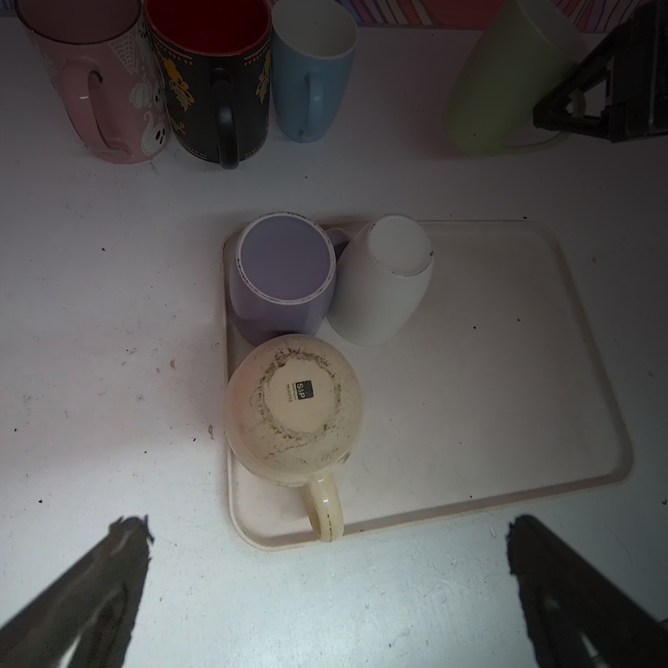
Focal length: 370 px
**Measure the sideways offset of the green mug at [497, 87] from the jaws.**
144mm right

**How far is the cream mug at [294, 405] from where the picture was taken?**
236mm

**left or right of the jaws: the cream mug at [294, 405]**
left

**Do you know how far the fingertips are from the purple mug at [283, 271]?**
200mm

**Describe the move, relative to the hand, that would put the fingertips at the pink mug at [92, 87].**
181mm left, then 114mm up, then 281mm forward

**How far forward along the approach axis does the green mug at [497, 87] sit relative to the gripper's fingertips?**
298mm

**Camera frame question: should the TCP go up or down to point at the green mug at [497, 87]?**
up

